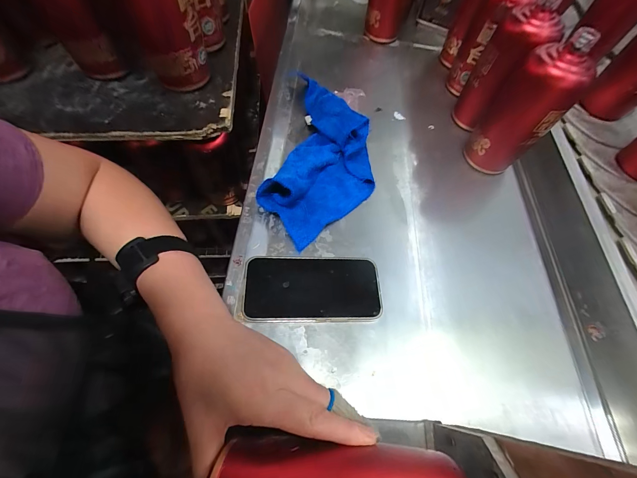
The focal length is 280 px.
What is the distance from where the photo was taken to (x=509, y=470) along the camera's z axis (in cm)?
18.5

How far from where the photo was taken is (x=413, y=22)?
67.1 centimetres

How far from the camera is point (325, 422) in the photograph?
0.189 meters

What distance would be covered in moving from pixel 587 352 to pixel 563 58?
1.205 feet

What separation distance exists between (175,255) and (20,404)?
0.135 metres

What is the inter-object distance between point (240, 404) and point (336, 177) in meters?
0.317

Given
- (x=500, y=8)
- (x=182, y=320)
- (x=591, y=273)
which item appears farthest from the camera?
(x=500, y=8)

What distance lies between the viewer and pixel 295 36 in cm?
58.0

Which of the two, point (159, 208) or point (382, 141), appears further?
point (382, 141)

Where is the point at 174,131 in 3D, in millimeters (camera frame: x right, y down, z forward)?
(-189, -142, 370)

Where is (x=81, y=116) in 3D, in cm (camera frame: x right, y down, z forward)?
(-31.6, -16.3, 37.6)

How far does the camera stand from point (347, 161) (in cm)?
42.5

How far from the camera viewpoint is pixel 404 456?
0.605 ft

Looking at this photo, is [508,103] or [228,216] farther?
[228,216]

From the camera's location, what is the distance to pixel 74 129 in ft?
1.204

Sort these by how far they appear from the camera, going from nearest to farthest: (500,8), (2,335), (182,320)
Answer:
1. (2,335)
2. (182,320)
3. (500,8)

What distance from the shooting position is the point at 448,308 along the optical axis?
0.513 metres

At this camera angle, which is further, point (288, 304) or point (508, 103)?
point (508, 103)

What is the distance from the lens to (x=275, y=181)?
0.351 m

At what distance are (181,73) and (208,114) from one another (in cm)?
6.5

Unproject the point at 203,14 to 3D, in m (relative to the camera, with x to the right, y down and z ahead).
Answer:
(-0.163, -0.319, 0.401)

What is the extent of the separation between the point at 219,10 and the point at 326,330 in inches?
19.94

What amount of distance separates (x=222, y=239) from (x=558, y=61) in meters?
0.658
